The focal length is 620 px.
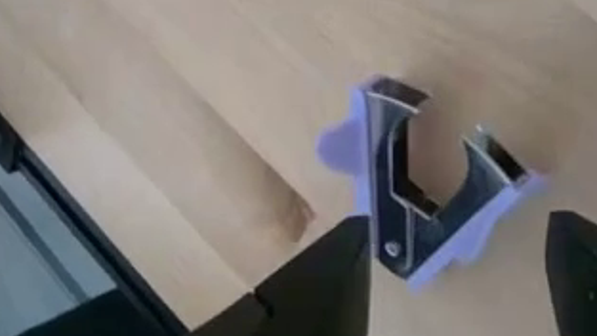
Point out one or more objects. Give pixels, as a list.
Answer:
- staple remover (424, 189)

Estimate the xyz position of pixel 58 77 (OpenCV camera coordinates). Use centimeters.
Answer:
(-9.2, -3.6, 25.5)

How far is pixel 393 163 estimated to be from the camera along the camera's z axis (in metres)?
0.145

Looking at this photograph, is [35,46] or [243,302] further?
[35,46]

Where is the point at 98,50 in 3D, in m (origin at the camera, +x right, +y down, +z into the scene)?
(-0.071, -0.043, 0.235)

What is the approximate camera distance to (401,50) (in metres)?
0.154

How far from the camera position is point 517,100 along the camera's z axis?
0.139 meters

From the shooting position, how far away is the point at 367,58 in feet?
0.531

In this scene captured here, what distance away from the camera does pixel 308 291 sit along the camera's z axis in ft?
0.248

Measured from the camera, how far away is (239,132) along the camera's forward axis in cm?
20.3

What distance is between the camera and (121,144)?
0.245m

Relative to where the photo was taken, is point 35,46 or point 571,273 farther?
point 35,46

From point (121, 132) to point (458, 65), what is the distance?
14.3 cm

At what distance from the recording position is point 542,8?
12.8cm

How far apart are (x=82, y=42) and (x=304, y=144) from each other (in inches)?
4.07

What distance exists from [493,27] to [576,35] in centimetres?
2.0

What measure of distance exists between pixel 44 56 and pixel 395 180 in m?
0.170

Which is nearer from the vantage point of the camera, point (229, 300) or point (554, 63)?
point (554, 63)
